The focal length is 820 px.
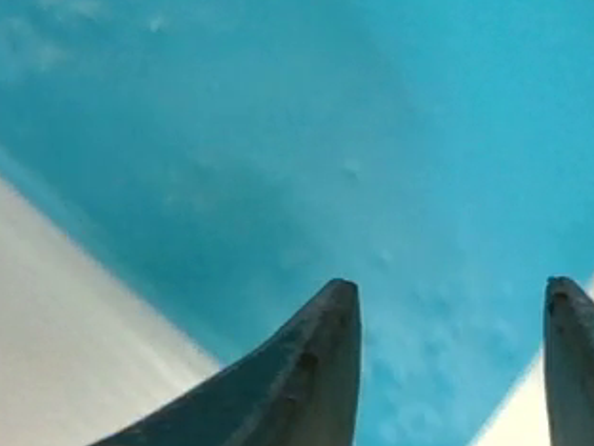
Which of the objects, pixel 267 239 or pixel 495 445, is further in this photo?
pixel 495 445

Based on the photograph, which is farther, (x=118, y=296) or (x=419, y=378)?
(x=118, y=296)

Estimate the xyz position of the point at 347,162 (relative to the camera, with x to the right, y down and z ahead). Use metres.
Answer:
(0.013, -0.015, 0.202)

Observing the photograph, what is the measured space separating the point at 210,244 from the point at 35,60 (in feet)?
0.173

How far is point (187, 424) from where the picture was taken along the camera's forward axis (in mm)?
89

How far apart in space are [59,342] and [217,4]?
4.31 inches

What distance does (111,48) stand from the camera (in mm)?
185

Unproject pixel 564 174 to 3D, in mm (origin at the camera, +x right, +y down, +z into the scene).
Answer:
(75, -14, 222)

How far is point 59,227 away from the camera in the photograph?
184 millimetres

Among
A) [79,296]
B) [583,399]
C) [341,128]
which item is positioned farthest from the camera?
[79,296]

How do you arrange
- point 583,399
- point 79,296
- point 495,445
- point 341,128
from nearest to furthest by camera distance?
1. point 583,399
2. point 341,128
3. point 79,296
4. point 495,445

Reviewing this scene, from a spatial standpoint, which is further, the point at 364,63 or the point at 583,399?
the point at 364,63

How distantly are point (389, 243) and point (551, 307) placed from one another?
0.278 ft

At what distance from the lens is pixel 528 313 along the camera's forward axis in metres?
0.222

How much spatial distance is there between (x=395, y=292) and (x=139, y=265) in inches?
2.44

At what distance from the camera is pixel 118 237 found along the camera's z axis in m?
0.187

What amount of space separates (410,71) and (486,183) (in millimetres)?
37

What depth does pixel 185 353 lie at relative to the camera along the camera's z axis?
256 millimetres

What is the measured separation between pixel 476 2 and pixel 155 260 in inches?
4.07

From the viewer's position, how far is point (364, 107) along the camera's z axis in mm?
203

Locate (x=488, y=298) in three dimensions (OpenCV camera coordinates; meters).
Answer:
(0.052, 0.020, 0.217)

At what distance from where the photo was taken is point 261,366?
0.342 feet

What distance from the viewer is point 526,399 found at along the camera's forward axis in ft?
0.985
